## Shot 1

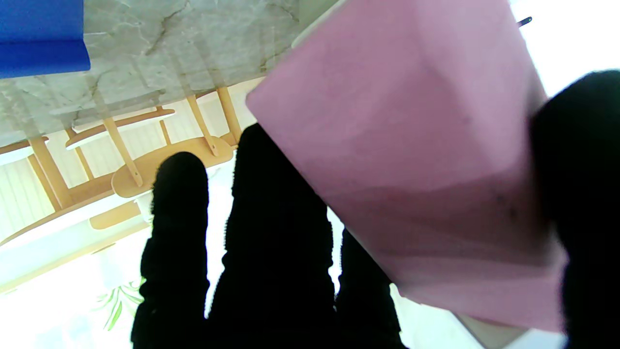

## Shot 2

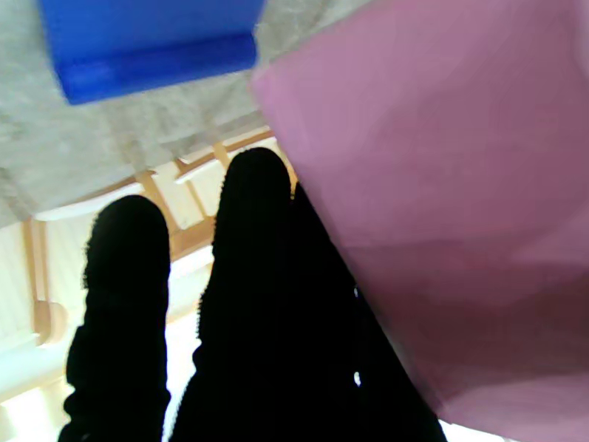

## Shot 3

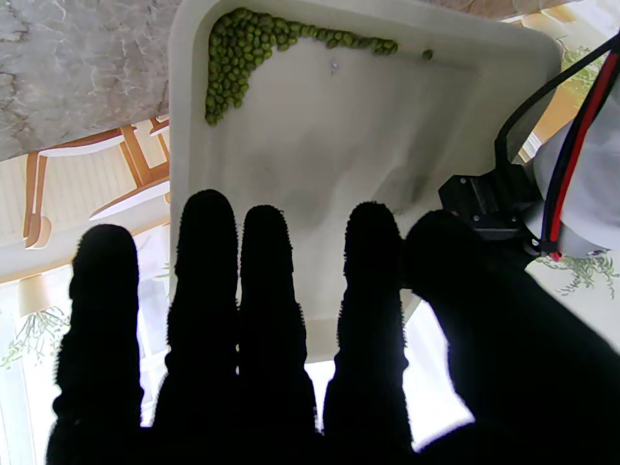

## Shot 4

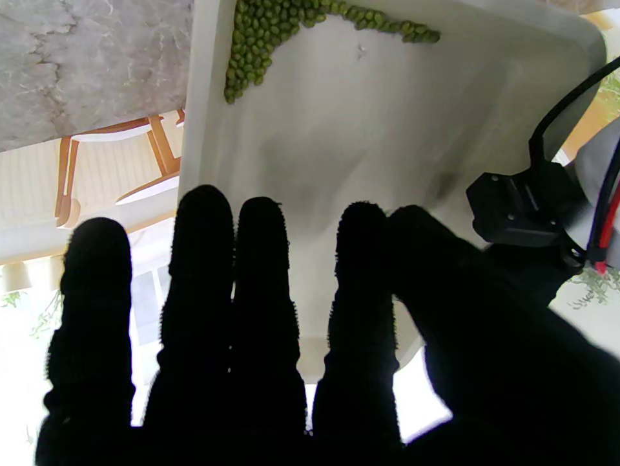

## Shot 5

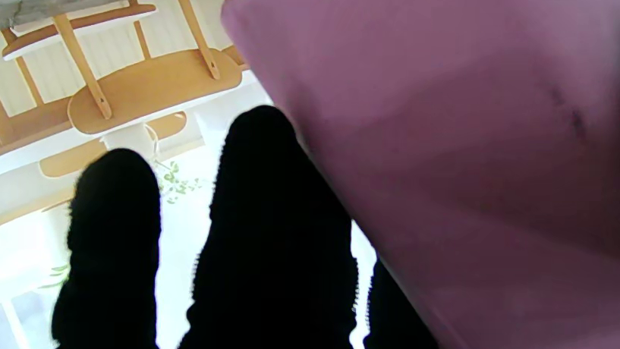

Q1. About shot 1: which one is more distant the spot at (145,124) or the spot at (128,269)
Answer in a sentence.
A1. The spot at (145,124) is the farther one.

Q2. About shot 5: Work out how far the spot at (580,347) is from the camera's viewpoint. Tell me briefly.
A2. About 8.4 cm.

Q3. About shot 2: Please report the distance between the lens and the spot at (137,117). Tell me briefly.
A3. Looks like 33.4 cm.

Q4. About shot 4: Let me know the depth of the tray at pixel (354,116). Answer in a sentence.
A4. I'd estimate 22.7 cm.

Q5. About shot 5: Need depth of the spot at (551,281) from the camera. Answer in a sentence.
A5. The camera is 8.1 cm from the spot at (551,281).

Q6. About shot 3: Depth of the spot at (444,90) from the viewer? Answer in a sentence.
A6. I'd say 23.1 cm.

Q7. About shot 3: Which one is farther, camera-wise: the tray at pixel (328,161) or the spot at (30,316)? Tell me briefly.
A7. Looks like the spot at (30,316).

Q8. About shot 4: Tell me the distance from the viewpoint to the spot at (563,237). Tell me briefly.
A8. Depth: 21.8 cm.

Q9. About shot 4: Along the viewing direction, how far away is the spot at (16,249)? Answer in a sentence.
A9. It's roughly 44.8 cm from the lens.

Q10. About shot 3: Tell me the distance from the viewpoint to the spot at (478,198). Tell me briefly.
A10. 23.1 cm.

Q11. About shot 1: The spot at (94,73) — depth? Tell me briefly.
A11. About 25.5 cm.

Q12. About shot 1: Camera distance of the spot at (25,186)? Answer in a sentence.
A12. The spot at (25,186) sits about 35.6 cm away.

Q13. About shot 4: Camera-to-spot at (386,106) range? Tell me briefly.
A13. About 22.9 cm.

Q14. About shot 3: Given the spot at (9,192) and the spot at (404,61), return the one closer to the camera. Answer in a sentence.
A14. The closer one is the spot at (404,61).

